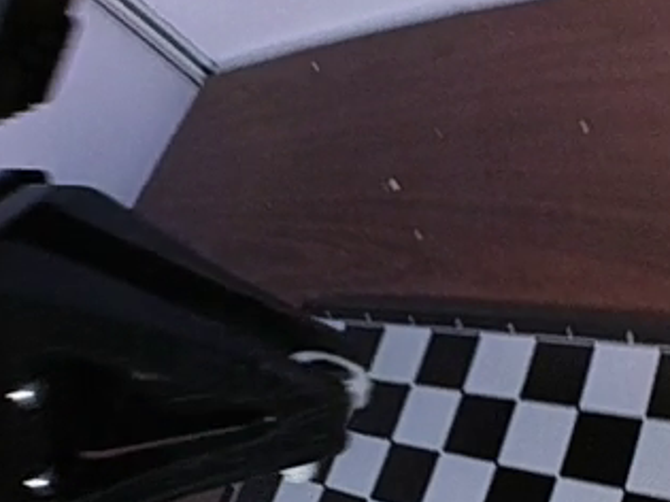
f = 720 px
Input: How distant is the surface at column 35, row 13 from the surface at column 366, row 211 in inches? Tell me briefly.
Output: The distance is about 15.0 in.
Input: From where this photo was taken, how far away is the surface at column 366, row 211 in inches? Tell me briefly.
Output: I'd estimate 19.5 in.
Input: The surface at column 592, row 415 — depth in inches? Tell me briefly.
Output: 11.6 in from the camera.
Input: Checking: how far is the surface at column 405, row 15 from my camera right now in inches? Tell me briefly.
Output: 24.1 in.
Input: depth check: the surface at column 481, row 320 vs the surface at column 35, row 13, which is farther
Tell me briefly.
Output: The surface at column 481, row 320 is the farther one.
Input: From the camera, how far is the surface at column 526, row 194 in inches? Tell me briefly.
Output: I'd estimate 16.2 in.
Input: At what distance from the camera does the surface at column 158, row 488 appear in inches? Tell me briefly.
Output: About 5.3 in.
